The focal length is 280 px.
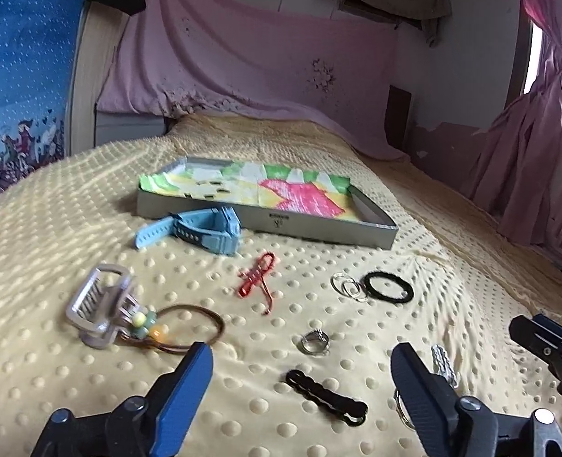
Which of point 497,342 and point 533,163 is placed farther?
point 533,163

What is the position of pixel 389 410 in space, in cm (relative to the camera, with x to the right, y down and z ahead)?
(7.0, 11.7, 14.8)

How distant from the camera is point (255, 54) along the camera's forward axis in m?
1.522

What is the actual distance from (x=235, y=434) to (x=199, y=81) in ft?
5.365

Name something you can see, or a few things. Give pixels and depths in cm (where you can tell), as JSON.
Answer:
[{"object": "beaded brown bracelet", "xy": [187, 329]}, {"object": "small silver ring", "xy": [314, 343]}, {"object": "black hair tie", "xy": [387, 287]}, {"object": "red cord", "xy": [256, 278]}, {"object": "black clip", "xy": [325, 396], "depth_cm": 14.8}, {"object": "blue watch", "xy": [200, 227]}]

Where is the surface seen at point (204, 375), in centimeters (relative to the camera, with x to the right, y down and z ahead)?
(-2.9, 5.2, 9.2)

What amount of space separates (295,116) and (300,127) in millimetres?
95

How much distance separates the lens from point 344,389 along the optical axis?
0.513ft

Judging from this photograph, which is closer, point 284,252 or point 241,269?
point 241,269

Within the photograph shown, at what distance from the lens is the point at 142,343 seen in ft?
0.550

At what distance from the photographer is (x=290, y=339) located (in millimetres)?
197

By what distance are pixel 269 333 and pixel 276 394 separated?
55 mm

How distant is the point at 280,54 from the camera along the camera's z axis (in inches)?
61.02

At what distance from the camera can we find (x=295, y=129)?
1.327m

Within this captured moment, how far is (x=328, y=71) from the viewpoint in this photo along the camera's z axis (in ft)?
5.296

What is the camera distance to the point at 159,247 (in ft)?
0.867

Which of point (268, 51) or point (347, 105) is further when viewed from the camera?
point (347, 105)

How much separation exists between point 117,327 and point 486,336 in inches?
13.86
